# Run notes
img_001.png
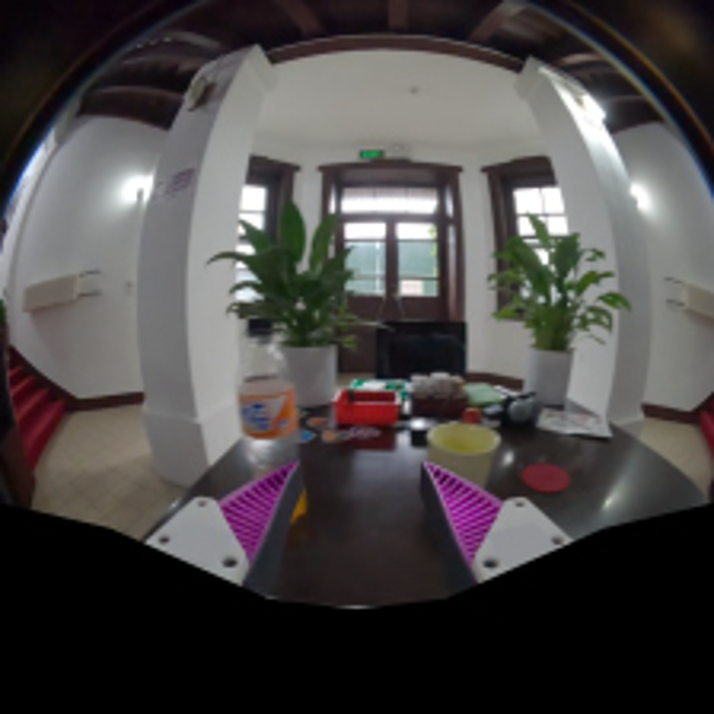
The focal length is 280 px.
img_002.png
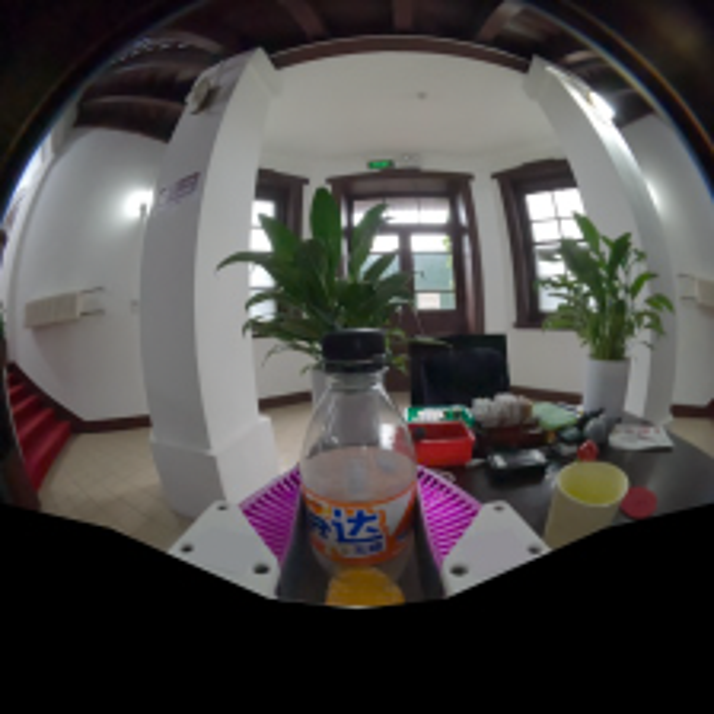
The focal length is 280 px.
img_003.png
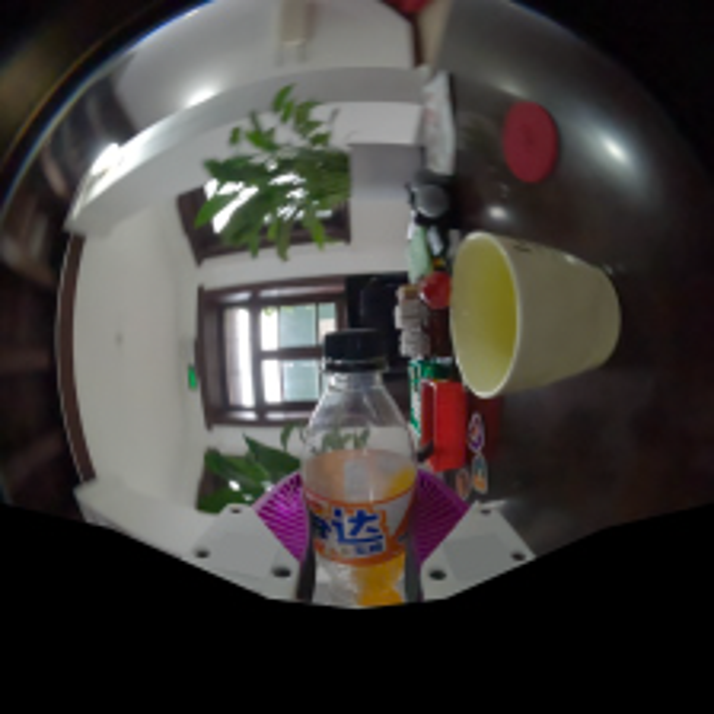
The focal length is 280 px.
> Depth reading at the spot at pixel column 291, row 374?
3.80 m.
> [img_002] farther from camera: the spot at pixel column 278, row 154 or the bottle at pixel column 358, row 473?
The spot at pixel column 278, row 154.
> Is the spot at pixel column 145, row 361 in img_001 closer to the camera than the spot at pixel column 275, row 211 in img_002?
Yes.
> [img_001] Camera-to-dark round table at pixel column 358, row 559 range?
0.23 m.
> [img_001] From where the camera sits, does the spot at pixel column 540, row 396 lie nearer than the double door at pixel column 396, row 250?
Yes.
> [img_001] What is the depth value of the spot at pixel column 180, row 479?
1.28 m.
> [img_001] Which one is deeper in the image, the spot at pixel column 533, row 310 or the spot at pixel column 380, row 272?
The spot at pixel column 380, row 272.
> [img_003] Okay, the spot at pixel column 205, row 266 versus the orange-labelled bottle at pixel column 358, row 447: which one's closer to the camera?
The orange-labelled bottle at pixel column 358, row 447.
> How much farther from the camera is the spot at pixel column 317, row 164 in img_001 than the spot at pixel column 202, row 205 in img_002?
2.34 m.
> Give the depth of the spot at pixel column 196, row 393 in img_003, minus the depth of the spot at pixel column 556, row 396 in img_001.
2.79 m.
